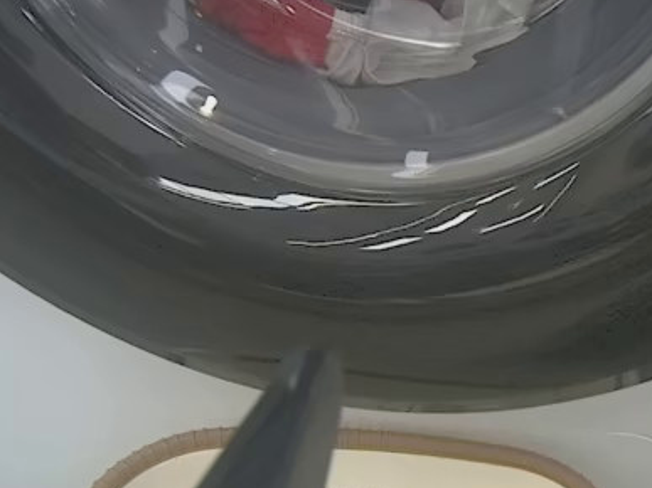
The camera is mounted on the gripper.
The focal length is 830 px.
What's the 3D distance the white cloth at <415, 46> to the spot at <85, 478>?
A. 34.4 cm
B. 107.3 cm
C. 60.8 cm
A. 34.4 cm
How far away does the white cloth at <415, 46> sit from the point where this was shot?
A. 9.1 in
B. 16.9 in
B. 16.9 in
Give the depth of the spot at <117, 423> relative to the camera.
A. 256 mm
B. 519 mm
B. 519 mm
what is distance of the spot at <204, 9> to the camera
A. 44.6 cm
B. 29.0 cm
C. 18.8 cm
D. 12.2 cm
A. 44.6 cm
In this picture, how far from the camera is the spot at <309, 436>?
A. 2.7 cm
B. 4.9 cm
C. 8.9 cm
C. 8.9 cm
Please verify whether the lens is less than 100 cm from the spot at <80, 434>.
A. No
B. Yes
B. Yes
